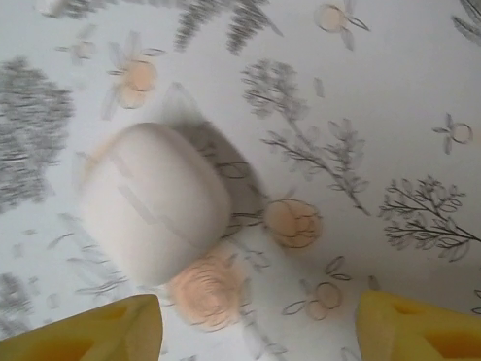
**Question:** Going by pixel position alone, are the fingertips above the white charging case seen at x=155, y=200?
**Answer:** No.

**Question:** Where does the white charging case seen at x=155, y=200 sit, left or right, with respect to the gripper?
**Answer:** Aligning the TCP with the white charging case seen at x=155, y=200 requires a shift to the left.

